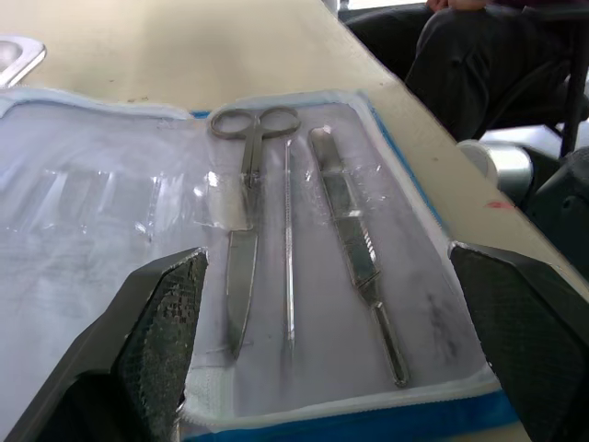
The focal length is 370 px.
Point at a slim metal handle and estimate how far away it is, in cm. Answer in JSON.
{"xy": [398, 364], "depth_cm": 9.1}
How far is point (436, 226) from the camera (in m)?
0.127
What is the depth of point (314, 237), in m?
0.123
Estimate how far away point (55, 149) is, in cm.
16.8
